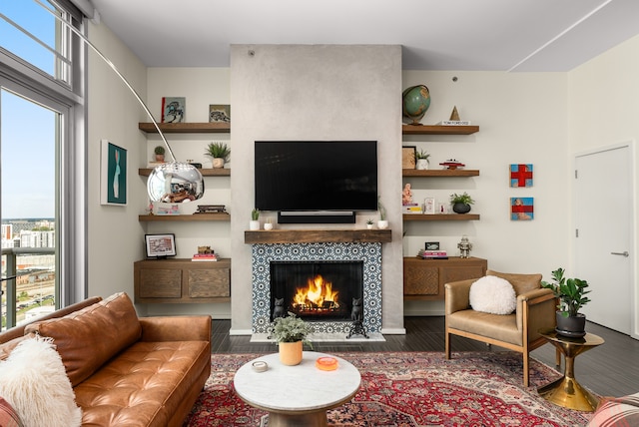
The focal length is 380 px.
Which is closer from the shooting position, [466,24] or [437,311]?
[466,24]

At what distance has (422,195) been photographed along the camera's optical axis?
16.2 ft

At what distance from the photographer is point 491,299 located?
3.28m

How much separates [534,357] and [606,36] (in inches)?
136

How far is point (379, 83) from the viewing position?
13.8 feet

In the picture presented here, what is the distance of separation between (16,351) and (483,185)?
494cm

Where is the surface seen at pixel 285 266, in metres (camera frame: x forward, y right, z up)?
(4.19, -0.38, -0.60)

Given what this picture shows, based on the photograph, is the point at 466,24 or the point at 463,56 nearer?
the point at 466,24

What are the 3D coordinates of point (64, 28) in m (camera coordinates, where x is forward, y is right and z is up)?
(3.29, -2.23, 1.62)

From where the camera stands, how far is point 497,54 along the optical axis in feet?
14.7

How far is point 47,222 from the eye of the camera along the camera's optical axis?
3.05m

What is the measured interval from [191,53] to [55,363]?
3.79 meters

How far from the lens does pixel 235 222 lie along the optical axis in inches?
164

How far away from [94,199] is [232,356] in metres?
1.96

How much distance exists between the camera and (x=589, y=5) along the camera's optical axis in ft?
11.2

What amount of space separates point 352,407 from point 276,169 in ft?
8.26

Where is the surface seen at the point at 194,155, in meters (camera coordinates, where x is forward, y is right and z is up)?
(4.80, -1.60, 0.75)

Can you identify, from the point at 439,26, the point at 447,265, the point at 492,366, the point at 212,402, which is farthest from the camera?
the point at 447,265

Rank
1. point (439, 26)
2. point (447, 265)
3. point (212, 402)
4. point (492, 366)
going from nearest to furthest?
1. point (212, 402)
2. point (492, 366)
3. point (439, 26)
4. point (447, 265)

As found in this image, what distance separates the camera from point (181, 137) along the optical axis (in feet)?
15.7

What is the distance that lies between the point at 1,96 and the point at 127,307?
166 cm

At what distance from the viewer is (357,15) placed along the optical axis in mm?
3592

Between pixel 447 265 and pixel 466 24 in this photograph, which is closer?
pixel 466 24
